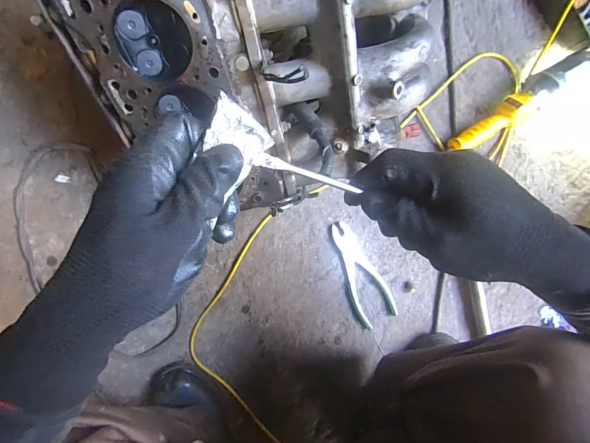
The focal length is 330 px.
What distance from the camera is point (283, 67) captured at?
0.392m

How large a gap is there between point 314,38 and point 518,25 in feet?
1.775

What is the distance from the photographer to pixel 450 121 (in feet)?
2.106

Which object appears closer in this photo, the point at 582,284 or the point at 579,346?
the point at 582,284

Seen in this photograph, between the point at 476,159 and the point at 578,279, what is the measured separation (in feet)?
0.316

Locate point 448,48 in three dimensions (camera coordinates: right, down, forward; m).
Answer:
(0.294, -0.331, 0.647)

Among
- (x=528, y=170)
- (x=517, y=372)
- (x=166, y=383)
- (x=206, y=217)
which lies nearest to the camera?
(x=206, y=217)

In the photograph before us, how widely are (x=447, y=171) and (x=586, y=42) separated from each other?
2.234 feet

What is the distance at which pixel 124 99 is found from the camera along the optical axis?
0.374 m

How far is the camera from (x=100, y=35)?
332mm

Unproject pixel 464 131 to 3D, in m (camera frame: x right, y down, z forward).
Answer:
(0.317, -0.168, 0.628)

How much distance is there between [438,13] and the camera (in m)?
0.653

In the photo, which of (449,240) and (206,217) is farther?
(449,240)

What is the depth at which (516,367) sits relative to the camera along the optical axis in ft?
0.808

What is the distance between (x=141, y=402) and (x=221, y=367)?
148 millimetres

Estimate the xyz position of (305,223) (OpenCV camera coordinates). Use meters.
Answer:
(0.018, 0.005, 0.608)

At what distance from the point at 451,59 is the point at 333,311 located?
528 mm

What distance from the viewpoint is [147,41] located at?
1.138ft

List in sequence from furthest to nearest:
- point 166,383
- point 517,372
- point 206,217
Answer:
point 166,383
point 517,372
point 206,217

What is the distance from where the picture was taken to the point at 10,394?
0.148 m

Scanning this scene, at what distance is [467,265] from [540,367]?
100mm

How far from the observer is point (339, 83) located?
0.385 meters

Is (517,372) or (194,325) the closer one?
(517,372)
